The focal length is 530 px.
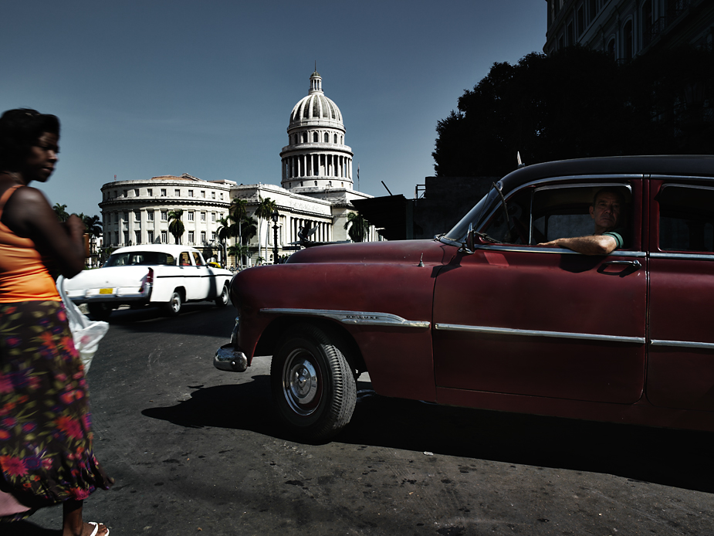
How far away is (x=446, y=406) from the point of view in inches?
181

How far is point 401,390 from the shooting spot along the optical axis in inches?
134

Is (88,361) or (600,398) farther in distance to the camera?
(600,398)

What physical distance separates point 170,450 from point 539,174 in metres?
3.00

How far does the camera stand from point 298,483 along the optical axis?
9.98 feet

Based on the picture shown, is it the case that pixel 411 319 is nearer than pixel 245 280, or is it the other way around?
pixel 411 319

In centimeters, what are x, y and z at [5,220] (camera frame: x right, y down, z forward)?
(-137, -18, 207)

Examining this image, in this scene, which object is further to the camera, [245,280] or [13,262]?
[245,280]

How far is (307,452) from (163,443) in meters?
1.04

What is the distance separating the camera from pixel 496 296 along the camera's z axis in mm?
3143

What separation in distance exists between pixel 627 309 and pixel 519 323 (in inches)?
22.5

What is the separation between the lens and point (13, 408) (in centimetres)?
213

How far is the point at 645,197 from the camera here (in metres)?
3.03

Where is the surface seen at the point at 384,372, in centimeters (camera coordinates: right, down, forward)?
(18, 68, 345)

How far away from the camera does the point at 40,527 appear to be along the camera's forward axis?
2.59 meters

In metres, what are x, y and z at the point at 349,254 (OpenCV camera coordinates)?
(-0.06, -0.10, 3.94)

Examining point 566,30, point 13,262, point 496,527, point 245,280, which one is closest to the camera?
point 13,262

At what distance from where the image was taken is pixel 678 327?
2.83 m

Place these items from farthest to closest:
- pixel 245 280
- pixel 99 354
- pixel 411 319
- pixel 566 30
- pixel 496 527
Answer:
pixel 566 30, pixel 99 354, pixel 245 280, pixel 411 319, pixel 496 527

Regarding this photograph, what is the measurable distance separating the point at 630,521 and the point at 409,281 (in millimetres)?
1717

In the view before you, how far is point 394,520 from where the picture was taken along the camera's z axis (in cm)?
260

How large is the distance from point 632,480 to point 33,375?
10.3 feet

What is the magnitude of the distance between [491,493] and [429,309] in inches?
42.6
